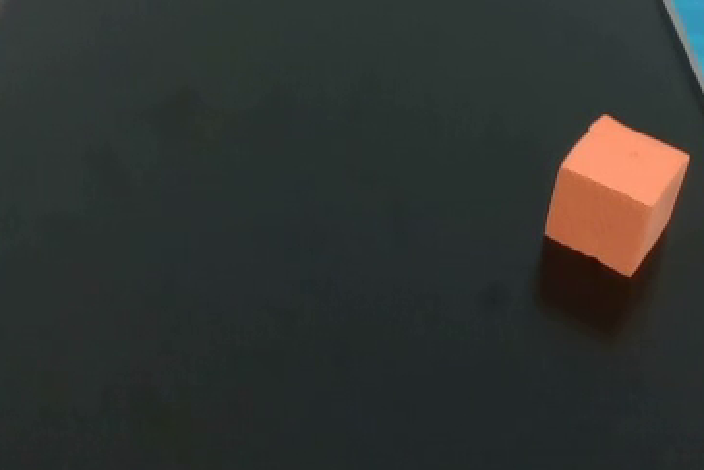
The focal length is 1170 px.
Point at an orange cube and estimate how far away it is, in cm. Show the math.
Location: (616, 194)
Edges: (584, 256), (643, 134)
Apparent span = √((643 - 584)² + (256 - 134)²) = 136 px
Actual span ≈ 4.6 cm
Distance = focal length × actual span / apparent span = 1170 × 4.6 / 136 = 39.6 cm
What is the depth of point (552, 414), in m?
0.34
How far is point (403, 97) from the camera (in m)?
0.46
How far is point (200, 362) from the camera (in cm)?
34.8
